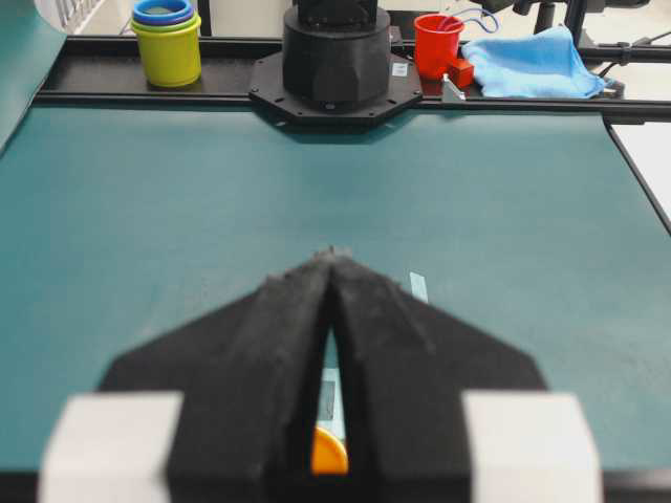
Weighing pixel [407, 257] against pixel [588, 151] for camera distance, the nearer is pixel [407, 257].
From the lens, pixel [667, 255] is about 0.559 meters away.
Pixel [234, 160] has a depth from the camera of 0.689 meters.
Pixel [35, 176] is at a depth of 0.656 meters.
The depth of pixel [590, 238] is 0.578 meters.
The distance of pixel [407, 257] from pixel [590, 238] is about 0.166 meters.
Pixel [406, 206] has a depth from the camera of 0.618 meters.
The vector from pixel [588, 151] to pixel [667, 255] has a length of 0.194 meters.
